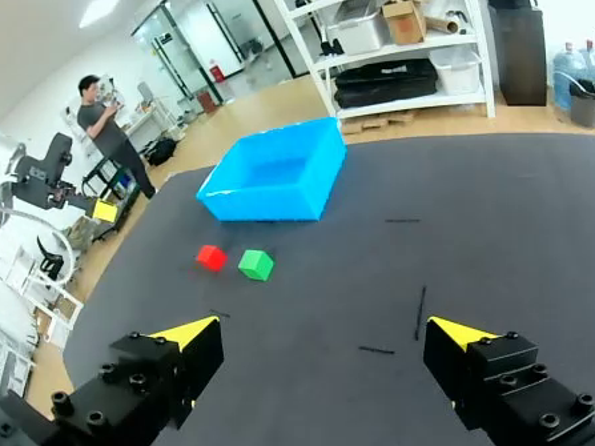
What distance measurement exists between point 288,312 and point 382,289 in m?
0.114

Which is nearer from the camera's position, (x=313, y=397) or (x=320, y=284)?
(x=313, y=397)

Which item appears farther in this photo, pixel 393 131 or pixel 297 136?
pixel 393 131

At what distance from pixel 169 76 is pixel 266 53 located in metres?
1.867

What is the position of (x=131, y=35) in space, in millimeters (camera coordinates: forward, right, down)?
(3695, -3244, -3442)

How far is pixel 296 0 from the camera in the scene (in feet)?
7.729

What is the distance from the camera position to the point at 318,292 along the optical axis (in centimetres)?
32.3

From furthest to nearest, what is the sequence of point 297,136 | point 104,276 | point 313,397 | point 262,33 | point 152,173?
1. point 152,173
2. point 262,33
3. point 104,276
4. point 297,136
5. point 313,397

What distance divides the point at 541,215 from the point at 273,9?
157.81 inches

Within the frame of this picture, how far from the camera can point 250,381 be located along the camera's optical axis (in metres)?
0.282

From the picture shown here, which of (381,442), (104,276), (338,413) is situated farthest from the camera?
(104,276)

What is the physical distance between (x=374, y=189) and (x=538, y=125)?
1639mm

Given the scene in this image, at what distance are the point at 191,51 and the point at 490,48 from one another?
14.008 ft

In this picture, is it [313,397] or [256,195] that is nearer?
[313,397]

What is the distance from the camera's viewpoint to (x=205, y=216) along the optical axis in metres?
0.569

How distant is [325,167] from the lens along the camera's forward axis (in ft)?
1.330

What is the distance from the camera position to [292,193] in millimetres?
371

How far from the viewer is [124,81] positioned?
391.8cm

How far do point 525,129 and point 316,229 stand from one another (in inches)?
64.97

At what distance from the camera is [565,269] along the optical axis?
0.186m

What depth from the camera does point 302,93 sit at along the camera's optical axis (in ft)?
9.799

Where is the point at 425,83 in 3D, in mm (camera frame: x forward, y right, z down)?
(1540, 806, -925)

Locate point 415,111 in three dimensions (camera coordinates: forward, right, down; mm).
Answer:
(1778, 827, -811)
